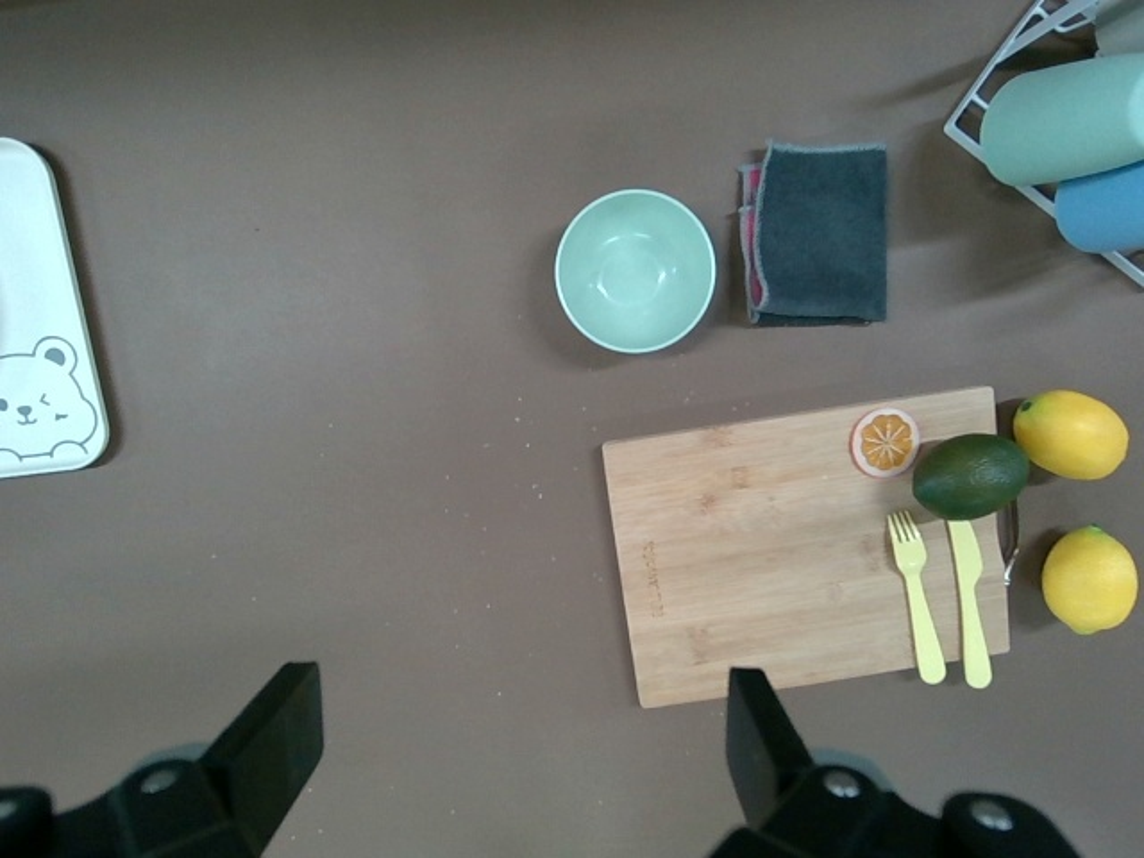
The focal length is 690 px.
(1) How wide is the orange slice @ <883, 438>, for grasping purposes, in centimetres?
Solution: 5.7 centimetres
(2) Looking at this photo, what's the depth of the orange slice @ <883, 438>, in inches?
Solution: 22.5 inches
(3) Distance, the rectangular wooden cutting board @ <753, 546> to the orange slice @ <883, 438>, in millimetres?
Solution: 140 millimetres
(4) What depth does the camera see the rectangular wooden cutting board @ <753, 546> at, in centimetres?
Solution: 58.7 centimetres
